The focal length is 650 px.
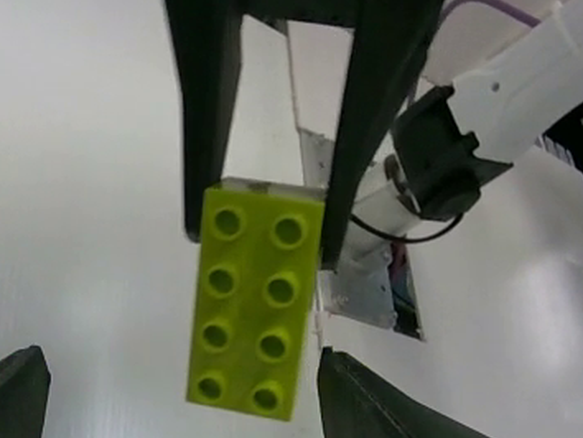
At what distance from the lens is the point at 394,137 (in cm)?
54.8

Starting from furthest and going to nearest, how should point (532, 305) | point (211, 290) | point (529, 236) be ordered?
point (529, 236)
point (532, 305)
point (211, 290)

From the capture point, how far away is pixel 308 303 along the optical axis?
174 mm

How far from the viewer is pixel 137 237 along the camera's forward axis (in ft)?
1.52

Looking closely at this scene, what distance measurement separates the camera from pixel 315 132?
0.67 meters

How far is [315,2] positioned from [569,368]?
0.69 meters

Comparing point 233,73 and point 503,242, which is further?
point 503,242

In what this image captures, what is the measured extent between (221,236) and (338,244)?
0.03 metres

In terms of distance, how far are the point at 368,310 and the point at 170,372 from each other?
0.22m

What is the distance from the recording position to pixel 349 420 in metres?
0.12

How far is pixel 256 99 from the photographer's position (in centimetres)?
64.3

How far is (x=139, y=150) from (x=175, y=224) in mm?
68

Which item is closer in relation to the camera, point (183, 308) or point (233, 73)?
point (233, 73)

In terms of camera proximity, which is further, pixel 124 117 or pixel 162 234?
pixel 124 117

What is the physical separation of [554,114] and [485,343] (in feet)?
0.94

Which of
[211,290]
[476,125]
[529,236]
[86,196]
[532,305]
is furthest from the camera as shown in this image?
[529,236]

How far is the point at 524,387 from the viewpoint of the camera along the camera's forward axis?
0.70 m

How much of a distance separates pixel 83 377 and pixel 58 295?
5.7 centimetres

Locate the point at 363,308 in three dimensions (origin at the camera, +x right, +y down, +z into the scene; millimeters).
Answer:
(63, 81, 583)

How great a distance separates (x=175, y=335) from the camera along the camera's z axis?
0.44m

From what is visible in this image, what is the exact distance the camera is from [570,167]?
3.602ft

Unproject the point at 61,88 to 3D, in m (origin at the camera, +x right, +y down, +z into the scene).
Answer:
(-0.177, -0.101, 0.490)

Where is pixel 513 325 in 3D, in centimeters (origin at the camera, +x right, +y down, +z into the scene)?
(24.4, 12.0, 74.4)
